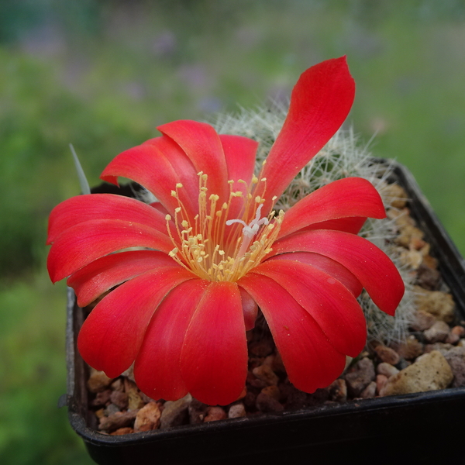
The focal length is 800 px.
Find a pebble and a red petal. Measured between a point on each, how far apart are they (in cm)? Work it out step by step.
Pebble: pixel (421, 376), depth ≈ 12.4 cm
Red petal: pixel (308, 122), depth ≈ 11.9 cm
Offset in the image plane ≈ 4.3 cm
Depth offset = 12.4 − 11.9 = 0.5 cm
Distance = √(offset in the image plane² + depth offset²) = √(4.3² + 0.5²) = 4.3 cm
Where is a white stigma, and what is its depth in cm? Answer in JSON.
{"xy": [249, 229], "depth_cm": 11.1}
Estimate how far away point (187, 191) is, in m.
0.12
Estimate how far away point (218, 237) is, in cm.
12.4
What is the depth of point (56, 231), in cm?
11.4
